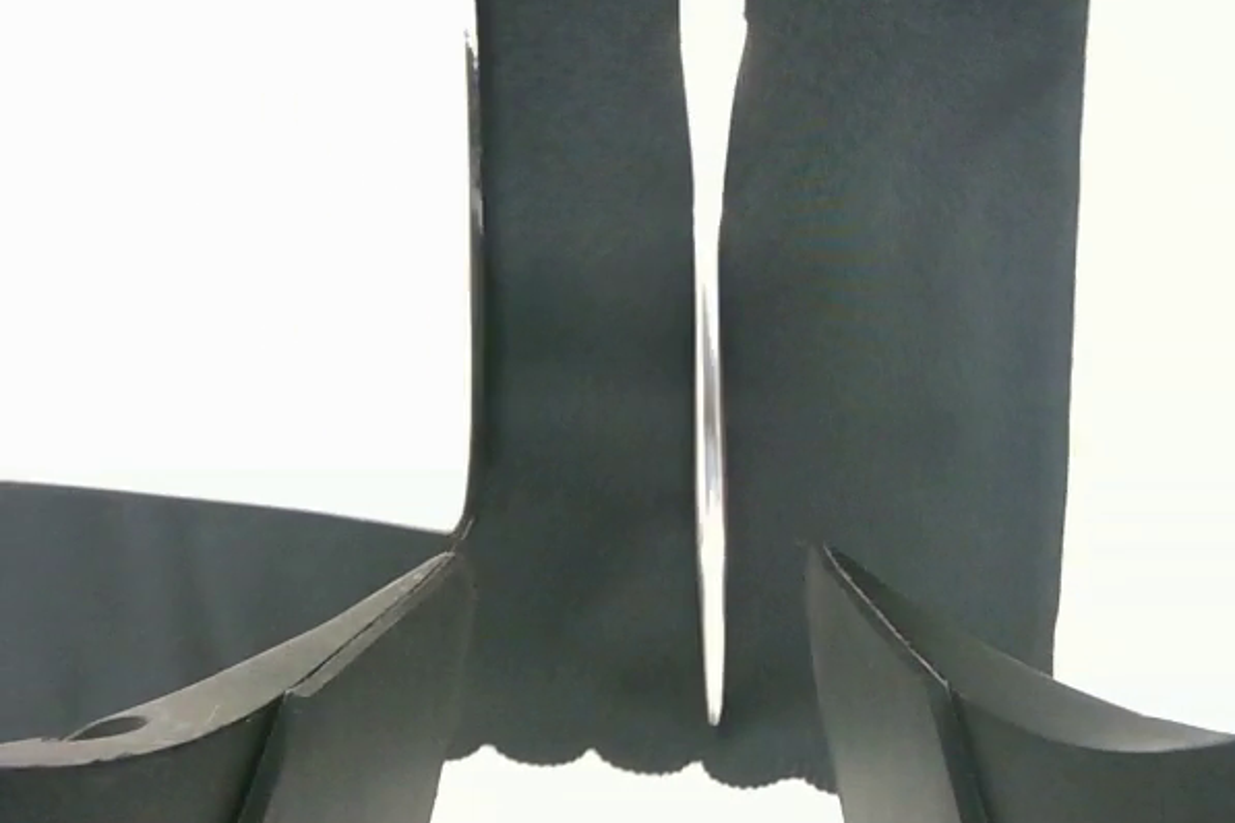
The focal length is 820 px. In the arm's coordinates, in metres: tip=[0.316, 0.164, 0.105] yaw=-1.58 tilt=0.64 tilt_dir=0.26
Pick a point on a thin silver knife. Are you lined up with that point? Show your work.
Thin silver knife: at (710, 520)
Going straight down, the gripper lands at: (702, 461)
Offset right in the image ≈ 0.002 m
Offset up in the image ≈ -0.017 m
Image right, in the arm's axes = (cos(yaw), sin(yaw)) = (cos(-1.58), sin(-1.58)) = (-0.009, -1.000)
Image up, in the arm's axes = (-sin(yaw), cos(yaw)) = (1.000, -0.009)
Move = offset right * image right + offset up * image up = 0.002 * (-0.009, -1.000) + (-0.017) * (1.000, -0.009) = (-0.017, -0.002) m
Target = tip + move = (0.316, 0.164) + (-0.017, -0.002) = (0.299, 0.162) m
Distance to move = sqrt((-0.017)^2 + (-0.002)^2) = 0.017 m
Lined up (within 0.02 m)? 0.017 < 0.02, so yes
